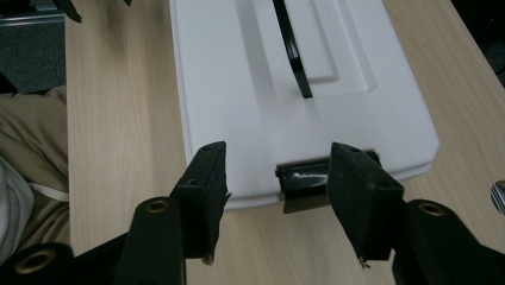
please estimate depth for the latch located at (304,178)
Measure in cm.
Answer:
17
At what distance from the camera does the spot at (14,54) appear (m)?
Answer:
1.06
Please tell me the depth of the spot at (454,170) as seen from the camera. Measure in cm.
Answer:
34
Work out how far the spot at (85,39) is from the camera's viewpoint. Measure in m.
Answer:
0.36
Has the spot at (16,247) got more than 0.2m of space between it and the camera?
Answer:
yes
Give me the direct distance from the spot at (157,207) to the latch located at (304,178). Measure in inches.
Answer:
4
